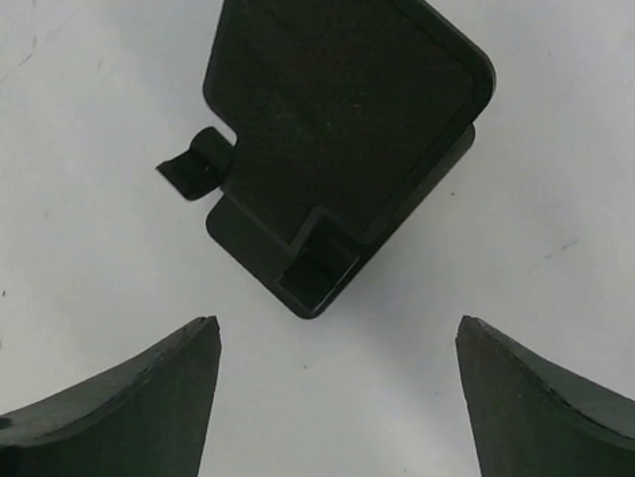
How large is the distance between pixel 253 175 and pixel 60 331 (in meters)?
0.174

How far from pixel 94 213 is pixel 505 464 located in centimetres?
23.2

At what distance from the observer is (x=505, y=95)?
0.747ft

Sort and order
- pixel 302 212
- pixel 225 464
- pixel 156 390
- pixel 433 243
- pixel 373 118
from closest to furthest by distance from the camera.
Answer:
pixel 156 390 < pixel 373 118 < pixel 302 212 < pixel 433 243 < pixel 225 464

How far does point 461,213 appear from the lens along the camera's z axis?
0.233 m

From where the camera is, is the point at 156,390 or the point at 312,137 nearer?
the point at 156,390

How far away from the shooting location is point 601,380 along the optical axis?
224mm

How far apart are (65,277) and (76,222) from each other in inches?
1.14

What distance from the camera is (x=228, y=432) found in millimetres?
262

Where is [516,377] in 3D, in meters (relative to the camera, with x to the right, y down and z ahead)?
(0.038, 0.027, 0.099)

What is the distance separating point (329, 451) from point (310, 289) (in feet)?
0.380

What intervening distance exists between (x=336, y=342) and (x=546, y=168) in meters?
0.121

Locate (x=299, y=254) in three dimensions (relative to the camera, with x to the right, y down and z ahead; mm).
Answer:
(-6, 5, 176)

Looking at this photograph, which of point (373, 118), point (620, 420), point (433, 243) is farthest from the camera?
point (433, 243)

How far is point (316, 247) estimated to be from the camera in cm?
16.9

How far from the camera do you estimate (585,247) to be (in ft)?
0.731

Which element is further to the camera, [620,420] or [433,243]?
[433,243]

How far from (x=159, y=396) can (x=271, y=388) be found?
6.22 inches

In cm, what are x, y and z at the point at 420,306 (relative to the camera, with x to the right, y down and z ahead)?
(4.7, 3.1, 23.9)

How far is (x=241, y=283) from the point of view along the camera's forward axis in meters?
0.256

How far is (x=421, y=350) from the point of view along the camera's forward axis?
240mm

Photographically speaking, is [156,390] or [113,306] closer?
[156,390]

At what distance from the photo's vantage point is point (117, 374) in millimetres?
103
